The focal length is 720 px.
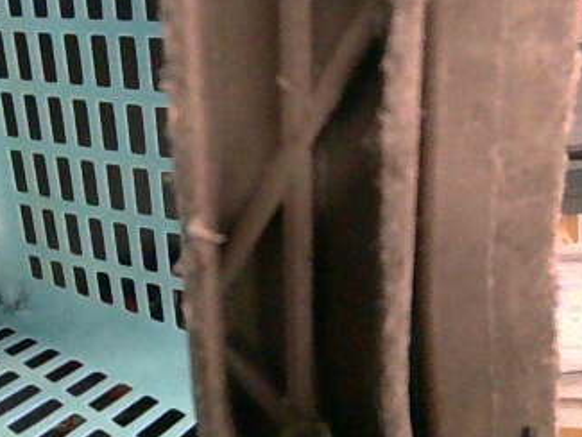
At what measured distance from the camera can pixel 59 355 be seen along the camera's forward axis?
1.099 feet

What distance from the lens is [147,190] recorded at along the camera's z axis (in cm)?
32.5

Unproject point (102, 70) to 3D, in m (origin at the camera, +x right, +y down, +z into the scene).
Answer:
(-0.081, -0.063, 0.309)

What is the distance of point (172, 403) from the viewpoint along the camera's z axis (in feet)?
1.000

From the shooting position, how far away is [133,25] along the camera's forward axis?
29.5 centimetres

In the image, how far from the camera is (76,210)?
34.4 cm

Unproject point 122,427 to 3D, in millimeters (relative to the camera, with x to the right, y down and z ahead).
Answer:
(-70, 87, 296)

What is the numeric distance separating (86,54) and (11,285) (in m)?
0.129

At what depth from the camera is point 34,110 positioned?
1.088ft

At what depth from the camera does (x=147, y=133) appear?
31.1cm

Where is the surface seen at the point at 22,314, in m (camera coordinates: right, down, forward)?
(-0.135, 0.048, 0.361)

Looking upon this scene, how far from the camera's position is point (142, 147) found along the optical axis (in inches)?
12.41

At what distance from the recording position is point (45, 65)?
0.320 metres
